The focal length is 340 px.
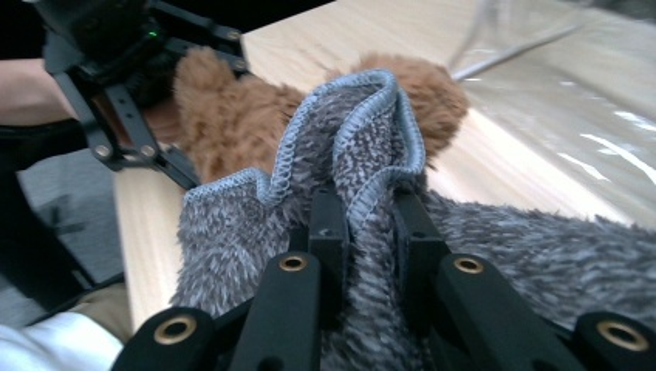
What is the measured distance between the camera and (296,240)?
8.9 centimetres

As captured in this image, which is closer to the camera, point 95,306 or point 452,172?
point 452,172

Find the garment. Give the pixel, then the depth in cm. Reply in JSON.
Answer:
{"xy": [256, 224], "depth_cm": 10.3}

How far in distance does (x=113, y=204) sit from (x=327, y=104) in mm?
1429

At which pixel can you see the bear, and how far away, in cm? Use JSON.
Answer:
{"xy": [232, 116], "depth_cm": 16.8}

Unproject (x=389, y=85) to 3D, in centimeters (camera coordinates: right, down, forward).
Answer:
(2.0, -3.2, 10.8)

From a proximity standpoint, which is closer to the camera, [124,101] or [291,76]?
[124,101]

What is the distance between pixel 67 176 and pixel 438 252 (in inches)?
69.75

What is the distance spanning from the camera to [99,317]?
31.2 centimetres

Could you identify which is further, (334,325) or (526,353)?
(334,325)

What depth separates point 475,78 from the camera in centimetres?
36.0

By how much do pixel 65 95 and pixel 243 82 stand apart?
94 millimetres

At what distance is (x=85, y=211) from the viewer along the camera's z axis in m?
1.278

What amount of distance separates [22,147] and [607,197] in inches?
19.69

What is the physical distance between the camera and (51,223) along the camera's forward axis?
49.49 inches

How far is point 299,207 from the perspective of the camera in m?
0.099

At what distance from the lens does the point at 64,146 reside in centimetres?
119.6

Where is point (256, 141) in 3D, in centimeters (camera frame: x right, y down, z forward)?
(-3.3, -2.0, 15.6)

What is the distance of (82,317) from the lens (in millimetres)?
312
